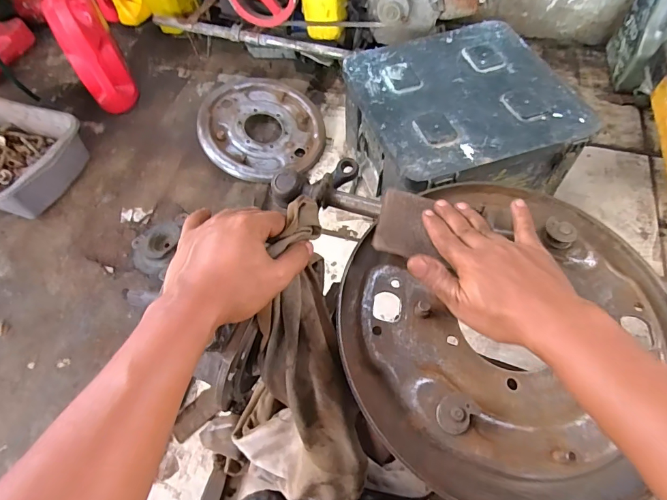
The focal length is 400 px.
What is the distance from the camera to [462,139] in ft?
2.21

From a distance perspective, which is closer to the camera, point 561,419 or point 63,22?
point 561,419

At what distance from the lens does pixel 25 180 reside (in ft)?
2.58

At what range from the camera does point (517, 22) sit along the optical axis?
3.546 ft

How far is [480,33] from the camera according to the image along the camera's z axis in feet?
2.60

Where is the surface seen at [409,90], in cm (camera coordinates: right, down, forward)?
(14.3, -30.2, 73.3)

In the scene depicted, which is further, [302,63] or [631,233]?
[302,63]

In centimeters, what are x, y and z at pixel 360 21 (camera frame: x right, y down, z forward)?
(6.6, -55.2, 92.9)

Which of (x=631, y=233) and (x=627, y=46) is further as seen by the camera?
(x=627, y=46)

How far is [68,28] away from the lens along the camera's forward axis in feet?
2.62

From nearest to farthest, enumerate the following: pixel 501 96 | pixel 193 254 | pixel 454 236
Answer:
pixel 193 254 → pixel 454 236 → pixel 501 96

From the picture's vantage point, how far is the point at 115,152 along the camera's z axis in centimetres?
95.7

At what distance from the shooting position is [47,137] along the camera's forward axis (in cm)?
90.0

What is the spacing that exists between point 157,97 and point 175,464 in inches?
34.92

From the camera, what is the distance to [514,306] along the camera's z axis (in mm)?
305

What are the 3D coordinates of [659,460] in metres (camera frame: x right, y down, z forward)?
(0.186, 0.120, 0.233)

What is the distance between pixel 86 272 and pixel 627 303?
2.899ft

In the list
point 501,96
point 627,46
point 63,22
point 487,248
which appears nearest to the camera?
point 487,248

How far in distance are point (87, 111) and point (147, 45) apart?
264 mm

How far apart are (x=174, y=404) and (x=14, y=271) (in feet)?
2.53

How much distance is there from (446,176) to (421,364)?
1.258ft

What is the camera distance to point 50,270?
805mm

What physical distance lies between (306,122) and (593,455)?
84.8cm
